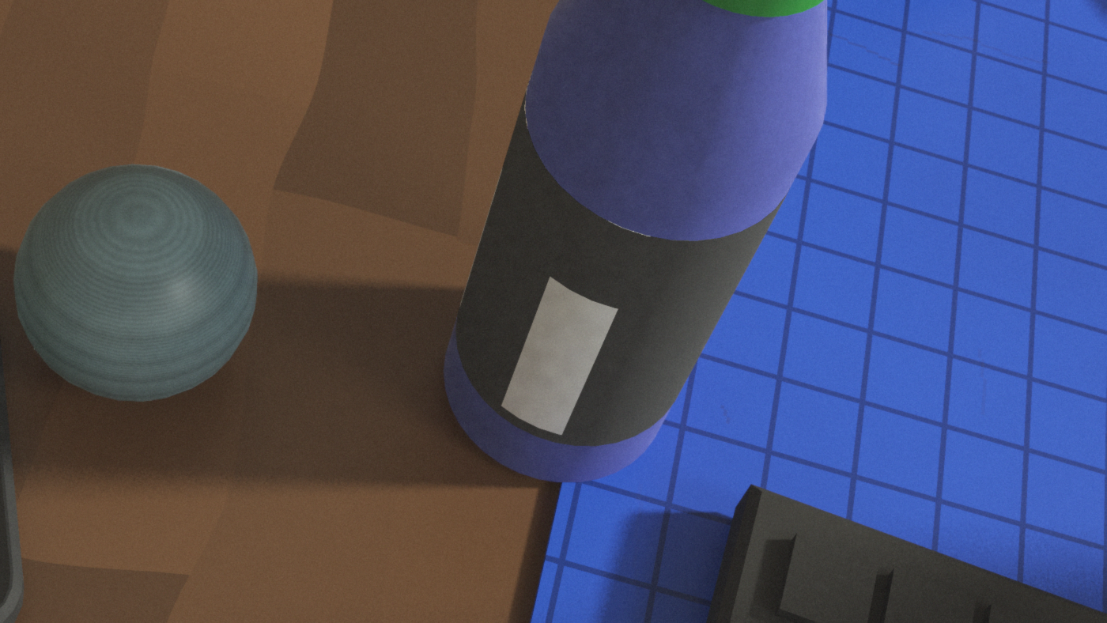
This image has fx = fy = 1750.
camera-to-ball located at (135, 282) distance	29.5 cm
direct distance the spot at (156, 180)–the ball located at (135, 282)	2.1 cm
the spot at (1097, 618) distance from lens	32.7 cm
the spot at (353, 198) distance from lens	36.3 cm
